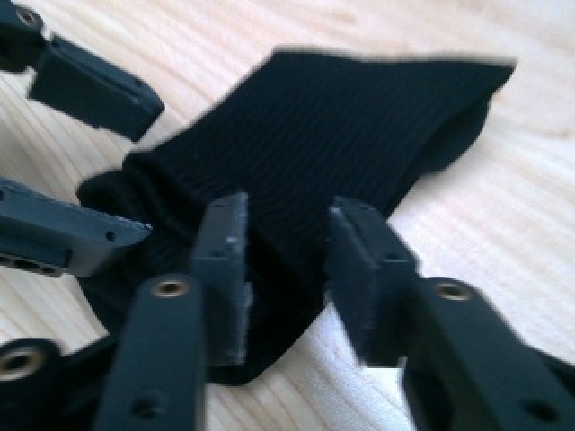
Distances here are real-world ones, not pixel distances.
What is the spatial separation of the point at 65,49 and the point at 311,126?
0.085 metres

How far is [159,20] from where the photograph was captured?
0.212m

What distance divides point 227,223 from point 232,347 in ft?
0.080

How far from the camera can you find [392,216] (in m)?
0.153

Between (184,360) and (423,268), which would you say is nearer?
(184,360)

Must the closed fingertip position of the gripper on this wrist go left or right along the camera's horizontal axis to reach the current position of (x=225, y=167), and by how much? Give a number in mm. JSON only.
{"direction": "left", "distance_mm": 21}

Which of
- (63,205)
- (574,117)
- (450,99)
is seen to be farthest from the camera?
(574,117)

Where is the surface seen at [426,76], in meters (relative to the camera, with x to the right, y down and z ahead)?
(0.051, -0.052, 0.149)

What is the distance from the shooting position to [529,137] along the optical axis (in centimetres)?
17.7

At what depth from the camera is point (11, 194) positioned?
8.6 cm

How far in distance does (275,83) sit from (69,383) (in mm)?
131

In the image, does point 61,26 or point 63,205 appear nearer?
point 63,205

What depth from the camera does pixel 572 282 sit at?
14.3 cm

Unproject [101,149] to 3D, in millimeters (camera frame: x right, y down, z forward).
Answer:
(-81, -29, 163)

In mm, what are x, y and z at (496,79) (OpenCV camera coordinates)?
(78, -51, 152)

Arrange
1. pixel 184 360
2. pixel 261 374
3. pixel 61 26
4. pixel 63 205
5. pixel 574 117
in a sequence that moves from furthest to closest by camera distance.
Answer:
pixel 61 26
pixel 574 117
pixel 261 374
pixel 63 205
pixel 184 360

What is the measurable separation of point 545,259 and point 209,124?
131mm

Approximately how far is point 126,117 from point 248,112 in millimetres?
45

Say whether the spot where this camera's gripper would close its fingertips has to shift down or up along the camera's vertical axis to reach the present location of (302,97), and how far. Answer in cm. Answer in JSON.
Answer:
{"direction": "up", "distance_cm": 5.2}

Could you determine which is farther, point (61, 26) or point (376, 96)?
point (61, 26)

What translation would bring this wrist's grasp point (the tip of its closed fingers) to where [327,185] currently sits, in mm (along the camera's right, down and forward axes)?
(13, -16, 18)

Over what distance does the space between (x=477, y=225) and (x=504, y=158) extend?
38 millimetres

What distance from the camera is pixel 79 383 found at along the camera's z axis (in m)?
0.056

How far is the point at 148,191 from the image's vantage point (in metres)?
0.109

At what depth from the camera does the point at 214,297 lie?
0.069 metres

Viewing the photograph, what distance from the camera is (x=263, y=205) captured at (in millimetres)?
119

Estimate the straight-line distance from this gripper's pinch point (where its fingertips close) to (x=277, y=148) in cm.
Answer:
4.0
